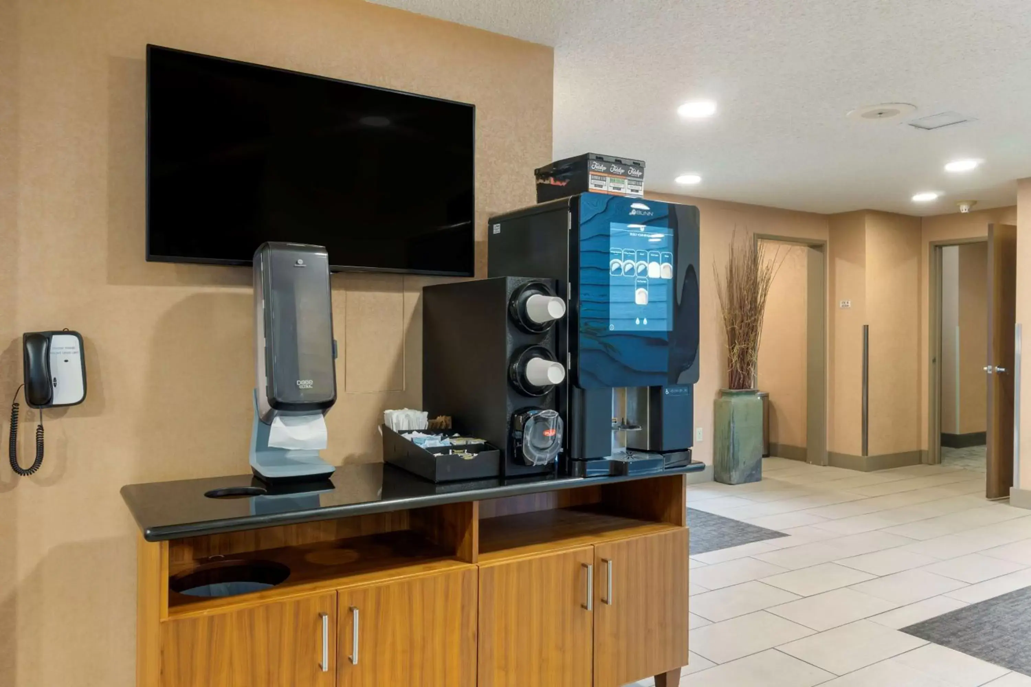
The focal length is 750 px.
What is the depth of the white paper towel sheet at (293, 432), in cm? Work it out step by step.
Endpoints: (269, 432), (327, 432)
Physical size ≈ 16.3 cm
Size in pixels = 327 - 269 = 58 px
Distance = focal length × physical size / size in pixels = 750 × 16.3 / 58 = 210.8 cm
